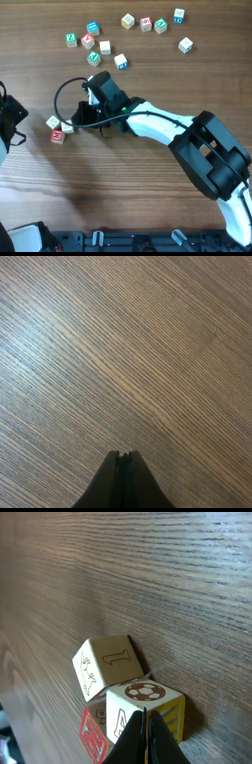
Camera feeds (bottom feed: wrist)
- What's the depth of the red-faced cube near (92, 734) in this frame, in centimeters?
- Seen from the camera, the red-faced cube near (92, 734) lies at a depth of 14 centimeters.
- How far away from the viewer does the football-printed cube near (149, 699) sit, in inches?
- The estimated depth of the football-printed cube near (149, 699) from the camera is 4 inches.
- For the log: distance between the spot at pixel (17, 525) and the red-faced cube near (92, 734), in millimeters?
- The red-faced cube near (92, 734) lies at a distance from the spot at pixel (17, 525) of about 300 millimeters.
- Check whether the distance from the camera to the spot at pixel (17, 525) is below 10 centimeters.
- No.
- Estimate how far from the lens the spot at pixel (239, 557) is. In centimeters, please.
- The spot at pixel (239, 557) lies at roughly 8 centimeters from the camera.
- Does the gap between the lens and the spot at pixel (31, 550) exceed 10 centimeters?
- Yes.
